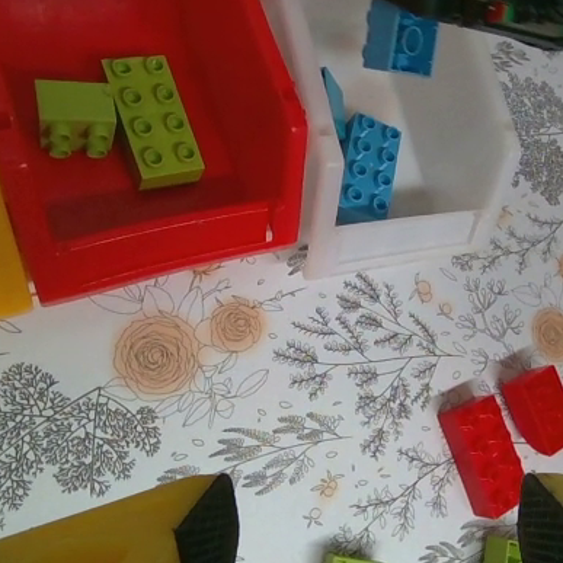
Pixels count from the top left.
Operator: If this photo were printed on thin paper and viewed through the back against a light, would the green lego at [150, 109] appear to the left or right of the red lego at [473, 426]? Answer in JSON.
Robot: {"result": "right"}
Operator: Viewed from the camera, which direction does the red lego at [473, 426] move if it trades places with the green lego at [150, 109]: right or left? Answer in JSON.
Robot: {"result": "left"}
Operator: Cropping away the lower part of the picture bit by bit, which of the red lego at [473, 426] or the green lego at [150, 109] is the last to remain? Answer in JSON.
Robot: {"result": "the green lego"}
